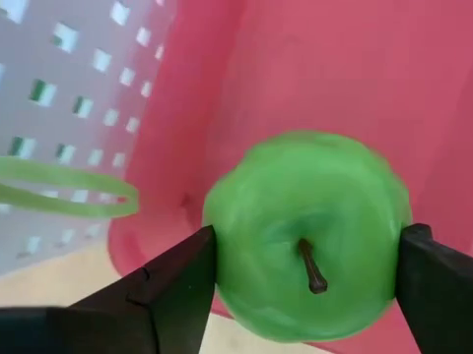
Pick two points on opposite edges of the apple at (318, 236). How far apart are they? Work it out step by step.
True span ≈ 5.4 cm
Edges: (217, 236), (398, 236)
Span in pixels = 398 - 217 = 181 px
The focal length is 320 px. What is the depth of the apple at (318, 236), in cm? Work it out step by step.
Depth = focal length · true span / span in pixels = 320 · 5.4 / 181 = 9.5 cm
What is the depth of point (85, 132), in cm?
12.9
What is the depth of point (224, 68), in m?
0.191
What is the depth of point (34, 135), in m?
0.106
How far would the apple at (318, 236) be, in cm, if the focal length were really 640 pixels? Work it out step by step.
Depth = focal length · true span / span in pixels = 640 · 5.4 / 181 = 19.1 cm
